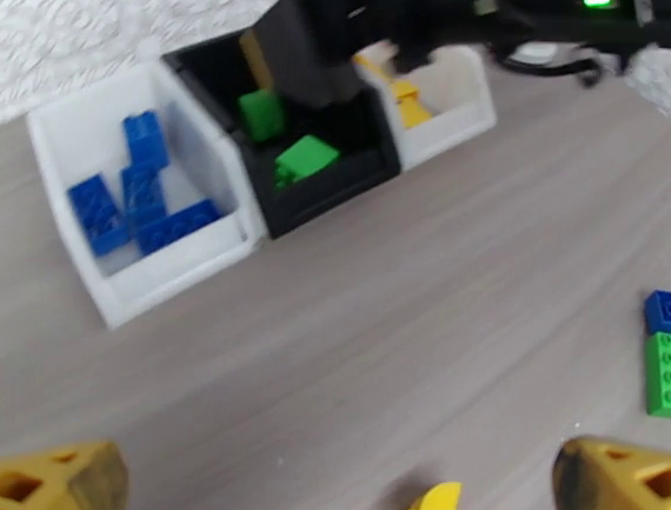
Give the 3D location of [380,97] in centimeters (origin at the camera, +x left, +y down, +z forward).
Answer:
(-3.4, -11.7, 35.4)

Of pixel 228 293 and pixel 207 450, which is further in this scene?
pixel 228 293

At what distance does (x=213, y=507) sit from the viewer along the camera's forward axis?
0.246 m

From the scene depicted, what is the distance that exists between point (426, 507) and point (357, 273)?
0.172m

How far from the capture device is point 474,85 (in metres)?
0.410

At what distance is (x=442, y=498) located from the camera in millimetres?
231

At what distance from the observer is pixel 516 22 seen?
0.192 metres

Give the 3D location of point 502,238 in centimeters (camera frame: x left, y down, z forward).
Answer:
(-13.4, -1.3, 37.9)

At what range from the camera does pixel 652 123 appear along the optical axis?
0.516 metres

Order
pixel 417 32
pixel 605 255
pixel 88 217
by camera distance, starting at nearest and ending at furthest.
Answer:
pixel 417 32 < pixel 88 217 < pixel 605 255

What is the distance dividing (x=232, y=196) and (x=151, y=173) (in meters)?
0.091

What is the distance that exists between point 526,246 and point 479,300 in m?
0.072

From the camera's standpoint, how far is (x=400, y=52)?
0.715ft

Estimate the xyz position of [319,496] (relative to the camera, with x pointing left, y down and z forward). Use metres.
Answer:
(0.009, 0.138, 0.256)

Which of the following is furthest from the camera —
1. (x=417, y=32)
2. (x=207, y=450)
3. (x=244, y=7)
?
(x=244, y=7)

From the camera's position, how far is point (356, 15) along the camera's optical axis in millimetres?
212

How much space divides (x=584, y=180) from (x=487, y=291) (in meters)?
0.183

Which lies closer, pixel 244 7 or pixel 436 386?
pixel 436 386

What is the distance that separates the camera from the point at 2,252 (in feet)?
1.078

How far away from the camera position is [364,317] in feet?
1.078

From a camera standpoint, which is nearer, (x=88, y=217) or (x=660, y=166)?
(x=88, y=217)

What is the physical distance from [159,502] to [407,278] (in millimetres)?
226

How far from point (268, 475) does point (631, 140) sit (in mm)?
515
